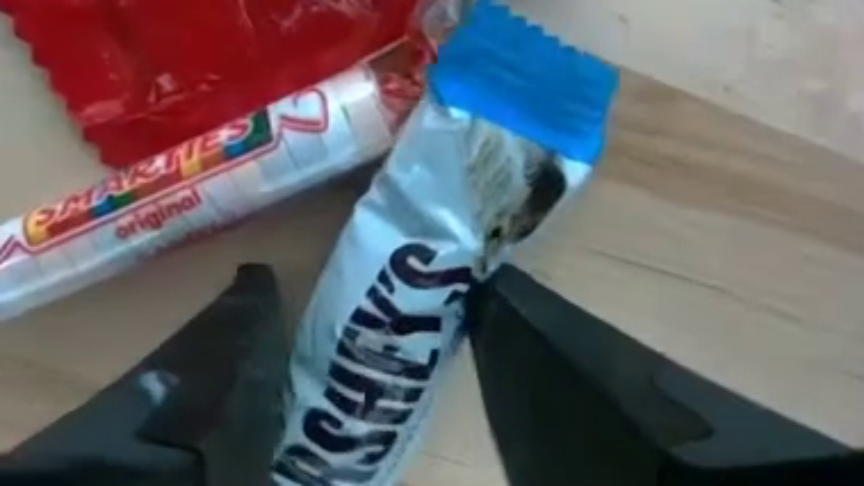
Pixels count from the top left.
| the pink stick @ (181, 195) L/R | left |
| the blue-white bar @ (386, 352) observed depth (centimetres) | 9 |
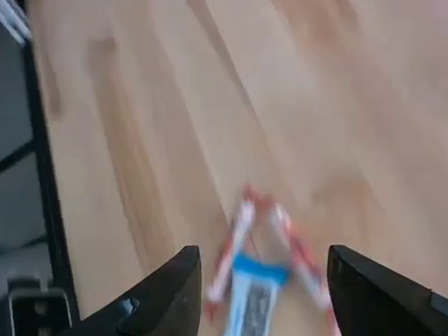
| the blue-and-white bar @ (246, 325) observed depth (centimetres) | 21 |
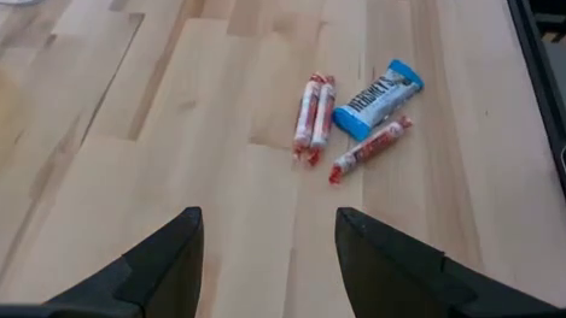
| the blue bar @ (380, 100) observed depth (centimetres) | 31 |
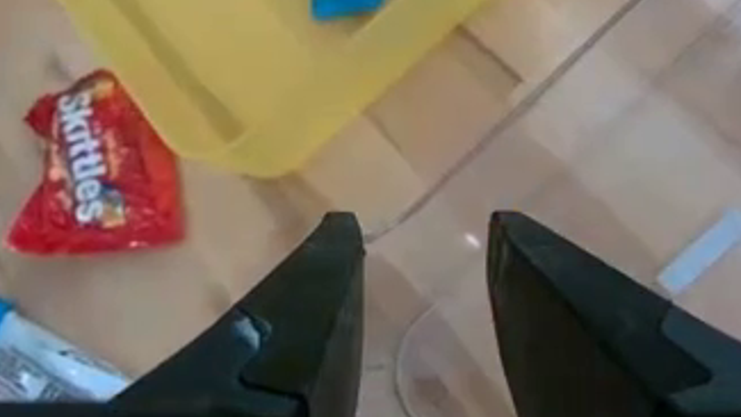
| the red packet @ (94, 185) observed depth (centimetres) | 31 |
